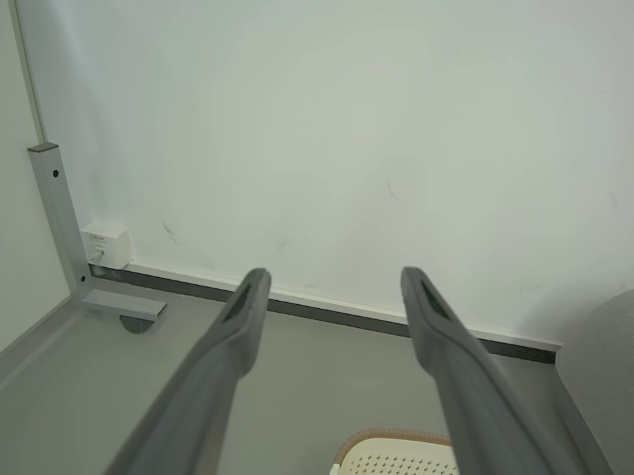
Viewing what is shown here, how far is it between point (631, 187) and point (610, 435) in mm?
444

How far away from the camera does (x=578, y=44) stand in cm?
48.9

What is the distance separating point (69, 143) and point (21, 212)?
0.736 ft

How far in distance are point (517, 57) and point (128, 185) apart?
778 millimetres

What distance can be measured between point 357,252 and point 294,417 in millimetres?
352

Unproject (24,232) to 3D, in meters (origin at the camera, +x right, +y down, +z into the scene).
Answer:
(-0.489, -0.009, 0.534)

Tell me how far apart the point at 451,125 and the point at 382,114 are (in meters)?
0.12

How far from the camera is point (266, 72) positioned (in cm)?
57.3

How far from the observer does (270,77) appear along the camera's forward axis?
57.6 cm

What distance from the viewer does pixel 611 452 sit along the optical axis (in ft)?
1.49

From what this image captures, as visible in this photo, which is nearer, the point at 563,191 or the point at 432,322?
the point at 432,322

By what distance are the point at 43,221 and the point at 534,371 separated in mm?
1086

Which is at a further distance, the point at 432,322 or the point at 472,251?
the point at 472,251

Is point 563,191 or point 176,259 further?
point 176,259

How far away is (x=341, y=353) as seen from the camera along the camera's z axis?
0.72m

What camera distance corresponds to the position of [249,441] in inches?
21.00

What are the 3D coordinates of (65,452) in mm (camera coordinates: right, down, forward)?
(-394, 336, 478)

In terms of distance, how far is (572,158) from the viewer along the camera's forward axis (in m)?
0.56

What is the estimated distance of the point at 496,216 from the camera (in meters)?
0.63

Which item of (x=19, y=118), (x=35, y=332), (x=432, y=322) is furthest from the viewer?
(x=35, y=332)

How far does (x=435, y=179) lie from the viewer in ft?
2.01

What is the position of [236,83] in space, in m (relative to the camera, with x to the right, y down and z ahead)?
(-0.144, -0.276, 0.588)

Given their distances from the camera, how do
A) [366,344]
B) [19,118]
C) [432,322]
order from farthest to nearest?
[366,344] > [19,118] > [432,322]
